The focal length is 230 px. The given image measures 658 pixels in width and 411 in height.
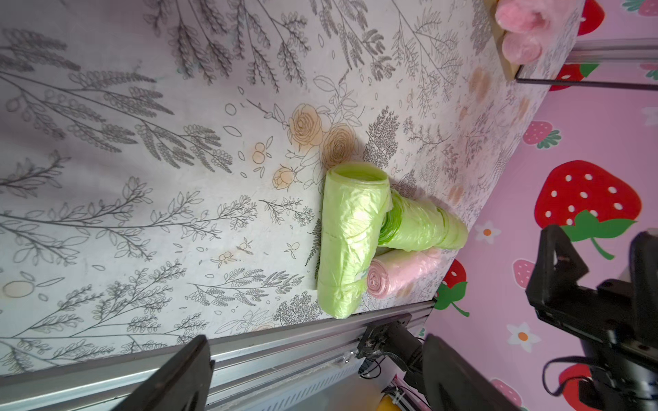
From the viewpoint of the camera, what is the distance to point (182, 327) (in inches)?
6.64

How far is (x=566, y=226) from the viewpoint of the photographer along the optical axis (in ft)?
1.783

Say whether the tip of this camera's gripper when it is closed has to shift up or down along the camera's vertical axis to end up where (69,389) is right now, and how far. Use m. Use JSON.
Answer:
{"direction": "down", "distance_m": 0.047}

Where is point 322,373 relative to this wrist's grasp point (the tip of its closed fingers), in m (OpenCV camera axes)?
(0.002, 0.184, 0.264)

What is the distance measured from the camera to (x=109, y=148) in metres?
0.106

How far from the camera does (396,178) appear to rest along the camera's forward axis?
27.9cm

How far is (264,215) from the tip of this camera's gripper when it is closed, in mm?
103

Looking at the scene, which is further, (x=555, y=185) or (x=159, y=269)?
(x=555, y=185)

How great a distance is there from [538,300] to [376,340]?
0.258 meters

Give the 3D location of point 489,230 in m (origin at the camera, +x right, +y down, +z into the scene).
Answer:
(0.465, 0.044, 0.633)

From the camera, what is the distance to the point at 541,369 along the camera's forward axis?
0.526 m

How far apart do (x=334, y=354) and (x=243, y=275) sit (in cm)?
25.4

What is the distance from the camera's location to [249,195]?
16.1 cm

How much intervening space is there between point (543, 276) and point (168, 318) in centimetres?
34.9

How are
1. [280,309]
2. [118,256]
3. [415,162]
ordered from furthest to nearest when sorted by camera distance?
[415,162] → [280,309] → [118,256]

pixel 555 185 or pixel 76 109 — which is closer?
pixel 76 109

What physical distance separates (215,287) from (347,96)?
17.1cm

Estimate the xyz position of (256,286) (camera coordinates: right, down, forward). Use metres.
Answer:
(-0.056, 0.059, 0.200)

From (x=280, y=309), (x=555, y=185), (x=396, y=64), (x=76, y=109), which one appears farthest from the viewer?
(x=555, y=185)

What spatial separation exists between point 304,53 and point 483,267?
702 millimetres

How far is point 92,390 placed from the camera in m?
0.144

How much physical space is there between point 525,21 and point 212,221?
0.371m

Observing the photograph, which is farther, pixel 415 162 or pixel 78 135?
pixel 415 162

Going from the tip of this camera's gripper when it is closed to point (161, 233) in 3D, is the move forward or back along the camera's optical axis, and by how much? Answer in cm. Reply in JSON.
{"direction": "forward", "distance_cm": 3.9}

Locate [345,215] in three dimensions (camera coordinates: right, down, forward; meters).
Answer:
(0.019, 0.002, 0.183)

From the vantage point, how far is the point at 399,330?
449 mm

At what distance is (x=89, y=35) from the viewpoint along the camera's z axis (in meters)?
0.090
